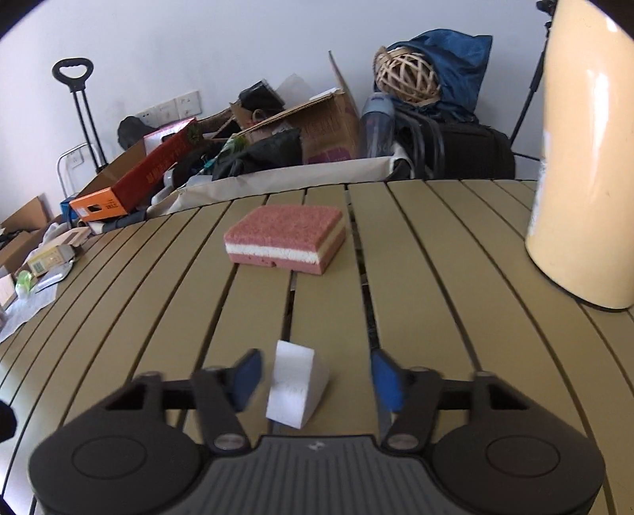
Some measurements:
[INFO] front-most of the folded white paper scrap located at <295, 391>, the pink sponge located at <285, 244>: folded white paper scrap
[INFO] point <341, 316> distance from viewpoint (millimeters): 211
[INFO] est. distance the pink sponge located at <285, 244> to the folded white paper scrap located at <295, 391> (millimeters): 143
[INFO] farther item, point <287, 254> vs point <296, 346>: point <287, 254>
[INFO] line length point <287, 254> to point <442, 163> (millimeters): 305
